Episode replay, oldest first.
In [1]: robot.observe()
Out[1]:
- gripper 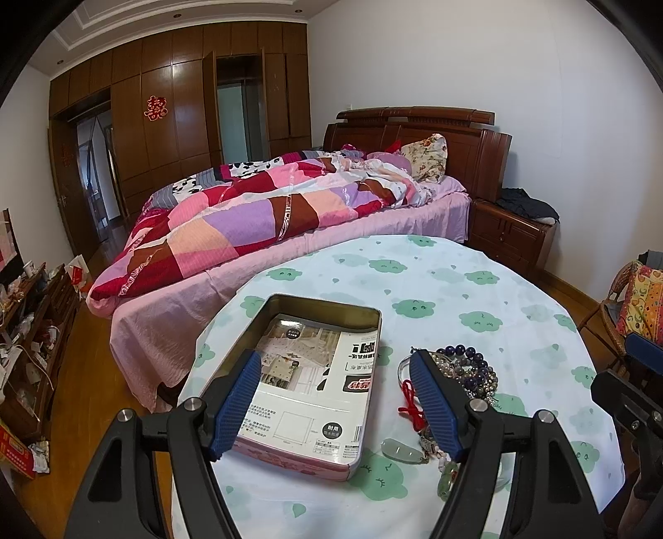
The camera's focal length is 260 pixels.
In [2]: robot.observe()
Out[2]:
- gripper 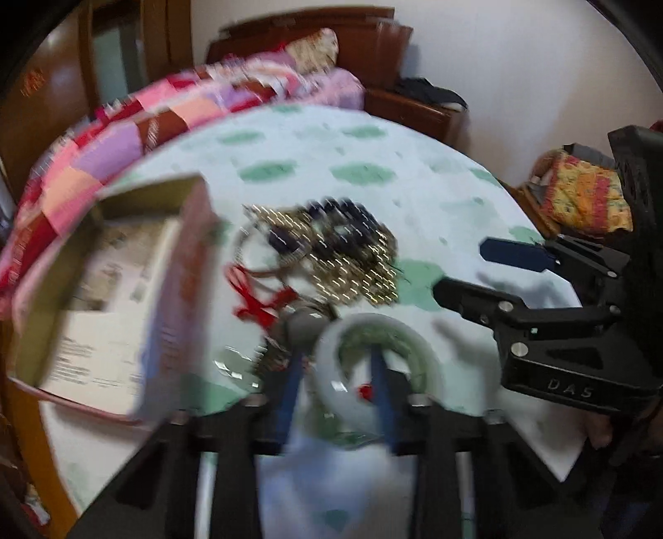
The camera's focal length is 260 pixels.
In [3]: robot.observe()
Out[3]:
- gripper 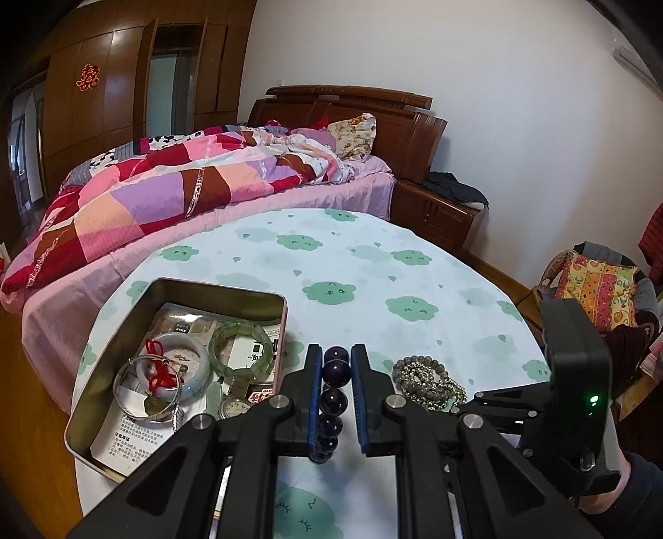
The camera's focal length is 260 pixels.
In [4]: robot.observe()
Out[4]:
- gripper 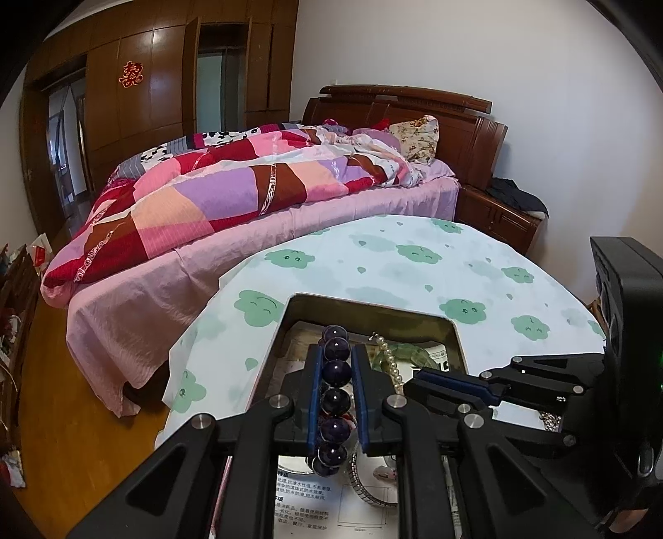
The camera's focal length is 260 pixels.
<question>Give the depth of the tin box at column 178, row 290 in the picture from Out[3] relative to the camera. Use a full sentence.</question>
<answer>The tin box at column 178, row 290 in the picture from Out[3] lies at roughly 0.24 meters from the camera.</answer>
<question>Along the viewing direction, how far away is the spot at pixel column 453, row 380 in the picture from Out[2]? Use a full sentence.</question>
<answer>From where the picture was taken, the spot at pixel column 453, row 380 in the picture from Out[2] is about 0.14 meters away.</answer>
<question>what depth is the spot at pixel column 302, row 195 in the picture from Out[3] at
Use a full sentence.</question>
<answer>Looking through the camera, the spot at pixel column 302, row 195 in the picture from Out[3] is about 1.04 meters away.</answer>
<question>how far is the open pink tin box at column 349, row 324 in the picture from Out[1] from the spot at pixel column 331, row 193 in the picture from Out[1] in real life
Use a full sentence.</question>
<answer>The direct distance between the spot at pixel column 331, row 193 in the picture from Out[1] and the open pink tin box at column 349, row 324 in the picture from Out[1] works out to 0.90 meters.</answer>
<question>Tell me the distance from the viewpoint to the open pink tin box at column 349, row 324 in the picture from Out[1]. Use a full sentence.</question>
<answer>Seen from the camera, the open pink tin box at column 349, row 324 in the picture from Out[1] lies at a depth of 0.34 meters.</answer>
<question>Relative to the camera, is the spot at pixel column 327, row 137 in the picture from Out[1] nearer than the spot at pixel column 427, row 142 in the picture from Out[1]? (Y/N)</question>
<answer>N</answer>
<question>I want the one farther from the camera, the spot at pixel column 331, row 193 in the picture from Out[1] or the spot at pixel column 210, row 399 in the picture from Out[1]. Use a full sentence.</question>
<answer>From the camera's viewpoint, the farther of the spot at pixel column 331, row 193 in the picture from Out[1] and the spot at pixel column 210, row 399 in the picture from Out[1] is the spot at pixel column 331, row 193 in the picture from Out[1].</answer>
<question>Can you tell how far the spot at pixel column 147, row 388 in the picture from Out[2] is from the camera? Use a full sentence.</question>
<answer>Looking through the camera, the spot at pixel column 147, row 388 in the picture from Out[2] is about 0.08 meters away.</answer>
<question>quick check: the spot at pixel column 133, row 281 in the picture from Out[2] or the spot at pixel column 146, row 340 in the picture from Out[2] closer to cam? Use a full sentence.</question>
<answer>For the spot at pixel column 133, row 281 in the picture from Out[2] versus the spot at pixel column 146, row 340 in the picture from Out[2], closer to the camera is the spot at pixel column 146, row 340 in the picture from Out[2].</answer>
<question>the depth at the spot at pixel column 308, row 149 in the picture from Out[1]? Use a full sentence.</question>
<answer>Relative to the camera, the spot at pixel column 308, row 149 in the picture from Out[1] sits at a depth of 3.26 meters.</answer>
